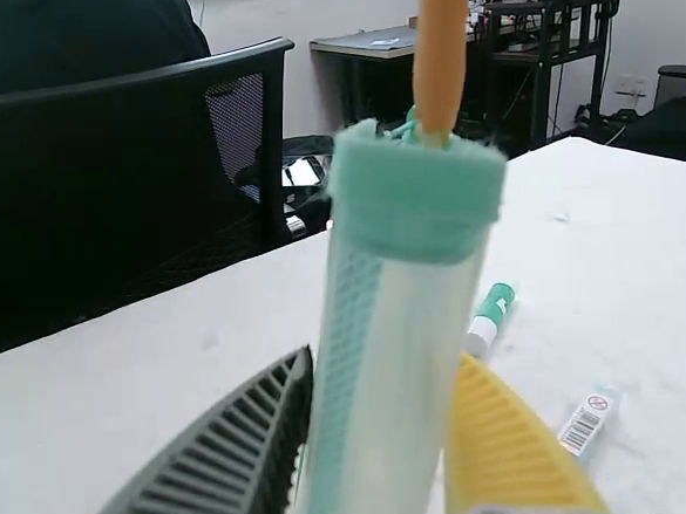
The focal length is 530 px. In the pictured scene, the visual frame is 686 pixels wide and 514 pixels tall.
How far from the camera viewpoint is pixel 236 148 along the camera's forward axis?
735 mm

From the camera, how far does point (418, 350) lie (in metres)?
0.100

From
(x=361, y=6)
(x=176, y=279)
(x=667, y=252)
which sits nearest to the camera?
(x=667, y=252)

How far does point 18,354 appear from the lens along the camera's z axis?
0.467 m

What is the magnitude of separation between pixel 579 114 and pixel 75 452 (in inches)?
126.00

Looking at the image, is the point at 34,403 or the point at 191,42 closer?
the point at 34,403

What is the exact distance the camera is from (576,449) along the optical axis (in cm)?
29.0

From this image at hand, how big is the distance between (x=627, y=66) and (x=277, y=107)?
8.706 ft

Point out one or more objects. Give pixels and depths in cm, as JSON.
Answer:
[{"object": "barcode", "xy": [586, 422], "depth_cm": 30.5}]

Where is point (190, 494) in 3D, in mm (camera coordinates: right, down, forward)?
(-25, 39, 88)

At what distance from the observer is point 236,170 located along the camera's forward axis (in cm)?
76.0

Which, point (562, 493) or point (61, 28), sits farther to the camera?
point (61, 28)

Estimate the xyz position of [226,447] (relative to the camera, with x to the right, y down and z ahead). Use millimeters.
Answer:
(-21, 35, 98)

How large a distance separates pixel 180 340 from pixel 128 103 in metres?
0.273

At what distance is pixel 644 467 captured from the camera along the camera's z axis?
28.3 cm

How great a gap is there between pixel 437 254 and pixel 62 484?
340mm

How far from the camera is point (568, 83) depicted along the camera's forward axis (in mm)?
2923

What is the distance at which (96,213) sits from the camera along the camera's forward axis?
637mm
